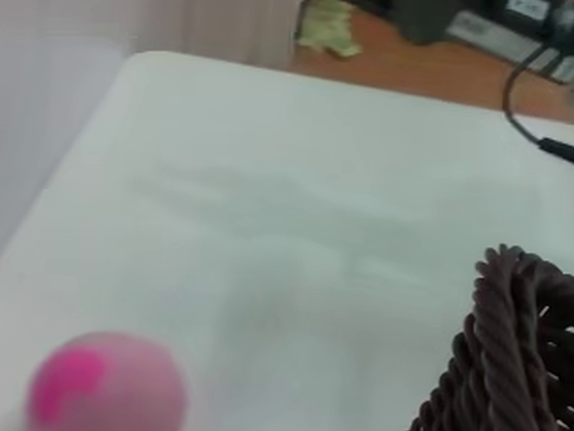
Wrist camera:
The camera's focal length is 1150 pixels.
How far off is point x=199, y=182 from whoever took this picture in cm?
69.9
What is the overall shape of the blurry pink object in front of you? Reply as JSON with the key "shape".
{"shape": "round"}
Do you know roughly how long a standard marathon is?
A standard marathon is about 42.2 kilometres long.
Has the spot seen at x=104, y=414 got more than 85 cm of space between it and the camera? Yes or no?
No.
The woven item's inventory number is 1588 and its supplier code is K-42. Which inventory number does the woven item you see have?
The woven item's inventory number is 1588.
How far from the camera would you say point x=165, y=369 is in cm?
46.2
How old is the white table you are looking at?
Can't tell from the photo.
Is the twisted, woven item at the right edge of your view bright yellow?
No, it's dark brown.
